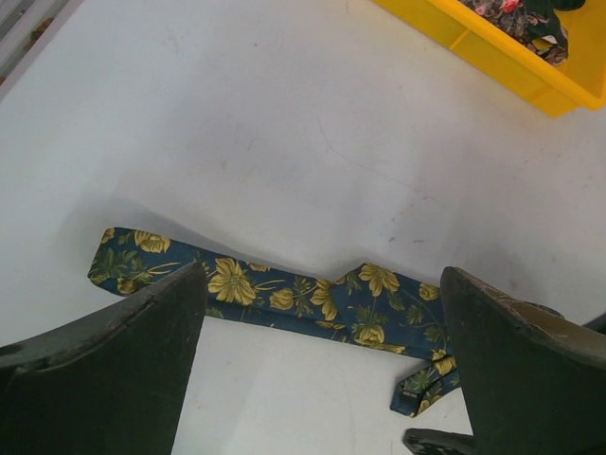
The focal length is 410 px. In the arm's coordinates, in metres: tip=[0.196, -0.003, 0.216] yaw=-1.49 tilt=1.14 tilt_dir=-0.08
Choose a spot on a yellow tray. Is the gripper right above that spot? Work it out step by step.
Yellow tray: pixel (570, 85)
Going straight down, the gripper lands at: (246, 303)
Offset right in the picture: about 0.343 m
Offset up in the picture: about 0.240 m
Picture right, in the arm's axes = (cos(yaw), sin(yaw)) = (cos(-1.49), sin(-1.49)) = (0.081, -0.997)
Picture up, in the arm's axes = (-sin(yaw), cos(yaw)) = (0.997, 0.081)
Move = offset right * picture right + offset up * picture up = 0.343 * (0.081, -0.997) + 0.240 * (0.997, 0.081) = (0.267, -0.323) m
Target = tip + move = (0.196, -0.003) + (0.267, -0.323) = (0.463, -0.326) m
Length of the move = sqrt(0.267^2 + (-0.323)^2) = 0.419 m
Lined up (within 0.02 m)? 0.419 >= 0.02, so no
